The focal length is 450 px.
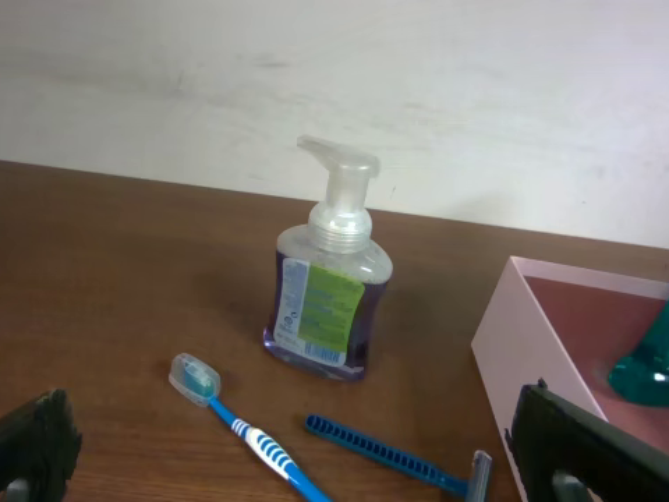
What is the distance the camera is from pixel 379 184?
62.8 cm

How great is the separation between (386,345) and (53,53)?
1.690 ft

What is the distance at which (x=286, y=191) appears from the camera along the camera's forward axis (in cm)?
62.6

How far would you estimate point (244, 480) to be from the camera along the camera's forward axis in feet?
0.845

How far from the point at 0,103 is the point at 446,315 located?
59.8 cm

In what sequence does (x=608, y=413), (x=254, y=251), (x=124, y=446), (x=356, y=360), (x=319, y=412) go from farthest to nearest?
1. (x=254, y=251)
2. (x=608, y=413)
3. (x=356, y=360)
4. (x=319, y=412)
5. (x=124, y=446)

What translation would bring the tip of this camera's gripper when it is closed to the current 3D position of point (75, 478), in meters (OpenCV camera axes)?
(-0.134, 0.092, 0.142)

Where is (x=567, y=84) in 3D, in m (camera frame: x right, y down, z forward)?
(0.284, -0.204, 0.574)

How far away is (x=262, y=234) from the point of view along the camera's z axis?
521 mm

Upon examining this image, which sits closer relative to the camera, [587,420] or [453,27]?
[587,420]

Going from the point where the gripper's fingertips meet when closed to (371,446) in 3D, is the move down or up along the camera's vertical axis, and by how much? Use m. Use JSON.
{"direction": "down", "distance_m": 0.090}

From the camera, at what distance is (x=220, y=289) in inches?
16.38

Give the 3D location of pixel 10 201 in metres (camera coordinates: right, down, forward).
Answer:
(-0.370, -0.057, 0.486)

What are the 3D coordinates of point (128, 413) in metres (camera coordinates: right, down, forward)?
(-0.132, 0.105, 0.280)

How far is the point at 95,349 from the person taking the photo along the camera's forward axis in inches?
12.66

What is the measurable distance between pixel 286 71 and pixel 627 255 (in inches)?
20.57

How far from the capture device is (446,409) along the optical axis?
33.8 centimetres

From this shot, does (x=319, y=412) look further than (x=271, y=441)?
Yes

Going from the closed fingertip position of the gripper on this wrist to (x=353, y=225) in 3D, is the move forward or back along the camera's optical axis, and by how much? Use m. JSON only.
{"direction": "forward", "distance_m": 0.197}

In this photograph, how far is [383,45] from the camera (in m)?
0.539

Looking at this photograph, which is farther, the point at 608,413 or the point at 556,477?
the point at 608,413

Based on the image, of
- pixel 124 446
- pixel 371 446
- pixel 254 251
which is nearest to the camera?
pixel 124 446

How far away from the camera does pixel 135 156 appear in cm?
58.8

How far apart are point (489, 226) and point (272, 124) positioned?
1.096 ft

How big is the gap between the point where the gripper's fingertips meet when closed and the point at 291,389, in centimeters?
24.0

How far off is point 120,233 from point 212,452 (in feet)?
0.953

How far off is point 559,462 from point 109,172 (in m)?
0.638
